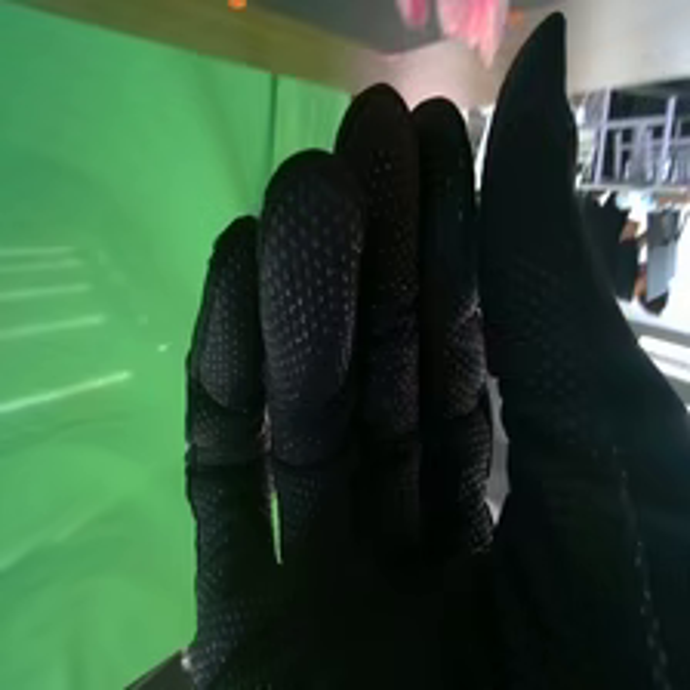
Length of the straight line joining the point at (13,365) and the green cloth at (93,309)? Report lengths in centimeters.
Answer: The direct distance between the point at (13,365) and the green cloth at (93,309) works out to 16.7 centimetres.
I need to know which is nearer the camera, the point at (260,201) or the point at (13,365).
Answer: Looking at the point at (260,201) and the point at (13,365), what sits nearer the lens is the point at (13,365).
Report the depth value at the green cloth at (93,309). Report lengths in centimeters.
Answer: The scene depth at the green cloth at (93,309) is 88.5 centimetres.
